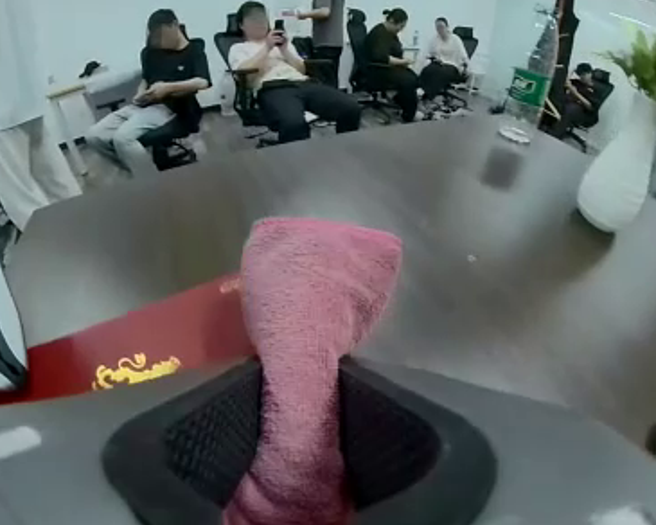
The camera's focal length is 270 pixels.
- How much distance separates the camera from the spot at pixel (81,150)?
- 198.7 centimeters
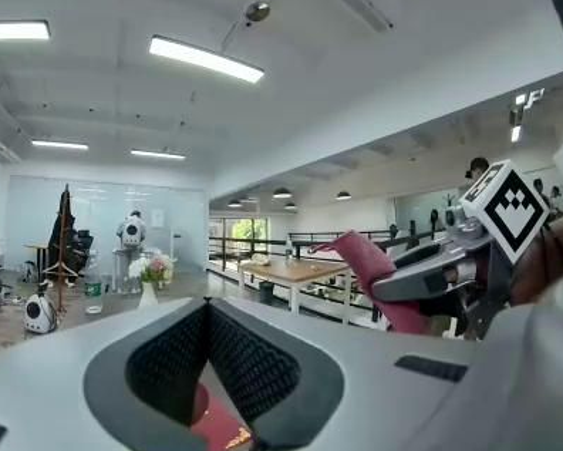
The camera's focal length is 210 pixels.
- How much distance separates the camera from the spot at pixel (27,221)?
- 237.4 centimeters
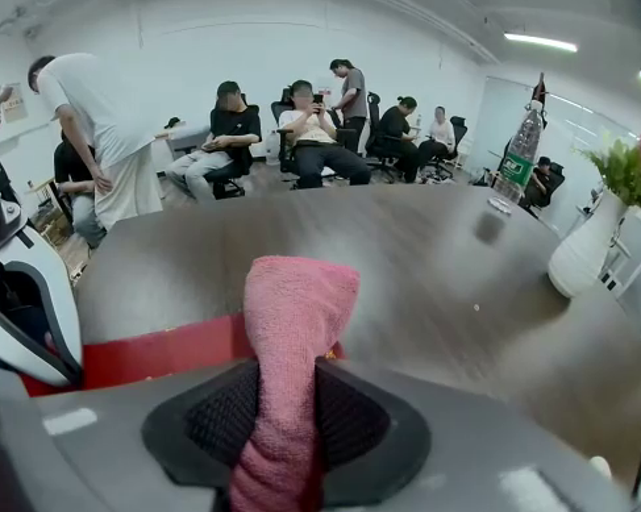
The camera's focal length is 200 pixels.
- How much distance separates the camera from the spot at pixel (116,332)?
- 13.0 centimeters
